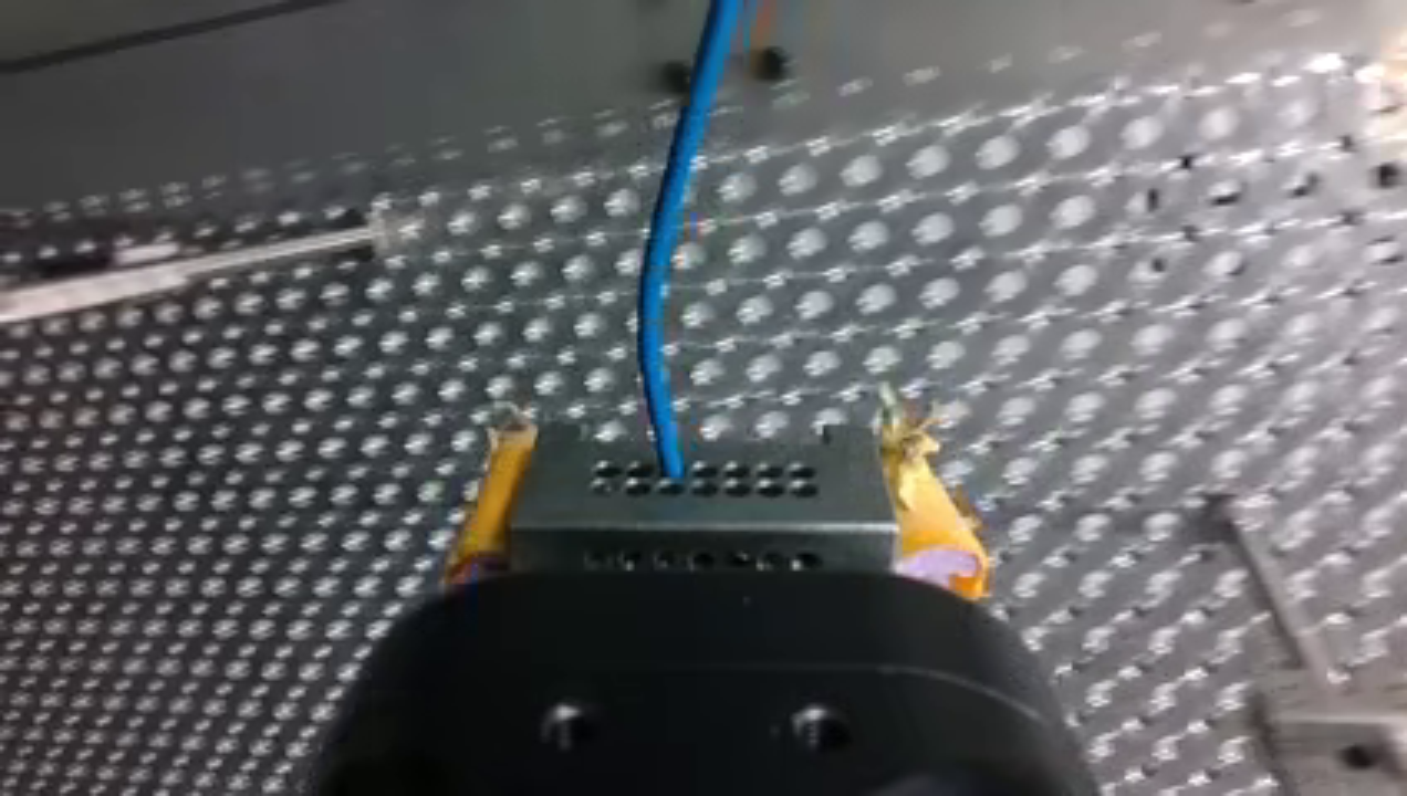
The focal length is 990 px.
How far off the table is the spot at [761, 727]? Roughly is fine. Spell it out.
Two hundred fifty-seven millimetres
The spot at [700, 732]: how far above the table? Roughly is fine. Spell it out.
Two hundred fifty-eight millimetres
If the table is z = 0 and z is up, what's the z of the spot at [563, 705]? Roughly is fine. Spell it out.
Two hundred fifty-nine millimetres
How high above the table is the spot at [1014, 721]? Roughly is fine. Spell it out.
Two hundred forty-nine millimetres
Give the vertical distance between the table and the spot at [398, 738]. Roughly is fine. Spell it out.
Two hundred sixty-five millimetres
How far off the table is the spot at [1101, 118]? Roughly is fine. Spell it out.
Zero millimetres
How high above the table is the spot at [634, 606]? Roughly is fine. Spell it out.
Two hundred forty-six millimetres
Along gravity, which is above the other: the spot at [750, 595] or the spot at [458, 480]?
The spot at [750, 595]
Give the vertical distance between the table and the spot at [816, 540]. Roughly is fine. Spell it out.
Two hundred eighteen millimetres
